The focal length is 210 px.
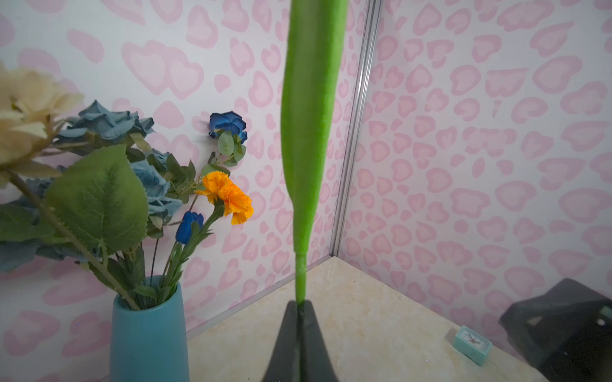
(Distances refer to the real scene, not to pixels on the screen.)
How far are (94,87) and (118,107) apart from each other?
0.034 metres

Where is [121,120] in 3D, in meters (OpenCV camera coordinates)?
(-0.193, -0.072, 0.235)

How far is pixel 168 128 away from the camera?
0.382 m

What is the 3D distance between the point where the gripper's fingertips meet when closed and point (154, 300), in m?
0.254

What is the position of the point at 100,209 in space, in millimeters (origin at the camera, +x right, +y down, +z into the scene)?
(-163, 15, 177)

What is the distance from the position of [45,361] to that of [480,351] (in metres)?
0.823

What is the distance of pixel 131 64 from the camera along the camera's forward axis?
0.329 metres

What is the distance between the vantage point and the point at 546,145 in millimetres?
498

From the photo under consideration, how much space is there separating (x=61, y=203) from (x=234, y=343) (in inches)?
16.70

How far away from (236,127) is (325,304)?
1.627 feet

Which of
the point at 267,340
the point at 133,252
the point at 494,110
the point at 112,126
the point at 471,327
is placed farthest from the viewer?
the point at 471,327

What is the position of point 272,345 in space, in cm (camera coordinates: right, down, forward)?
(-5.6, 31.7, 46.7)

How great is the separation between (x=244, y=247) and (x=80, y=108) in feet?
1.301

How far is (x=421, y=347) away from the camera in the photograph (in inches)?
20.02

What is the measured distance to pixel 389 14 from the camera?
2.264 ft

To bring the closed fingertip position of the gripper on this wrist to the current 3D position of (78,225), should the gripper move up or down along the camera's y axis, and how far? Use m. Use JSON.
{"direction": "up", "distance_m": 0.025}

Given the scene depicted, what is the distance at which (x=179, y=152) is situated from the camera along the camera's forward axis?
0.403 meters

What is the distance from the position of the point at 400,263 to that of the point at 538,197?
1.281 feet

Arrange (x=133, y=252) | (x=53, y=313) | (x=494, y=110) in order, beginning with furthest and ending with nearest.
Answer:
(x=494, y=110) > (x=53, y=313) > (x=133, y=252)

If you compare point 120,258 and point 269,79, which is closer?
point 120,258

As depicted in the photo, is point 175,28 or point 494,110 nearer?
point 175,28

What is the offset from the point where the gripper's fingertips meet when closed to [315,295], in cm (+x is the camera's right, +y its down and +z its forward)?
(5.4, 23.9, 53.8)

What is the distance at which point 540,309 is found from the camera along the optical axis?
131 millimetres

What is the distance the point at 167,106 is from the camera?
1.226 ft

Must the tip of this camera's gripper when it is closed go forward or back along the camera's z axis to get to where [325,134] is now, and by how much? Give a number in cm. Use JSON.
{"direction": "back", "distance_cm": 2.0}

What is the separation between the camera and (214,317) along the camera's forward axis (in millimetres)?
538
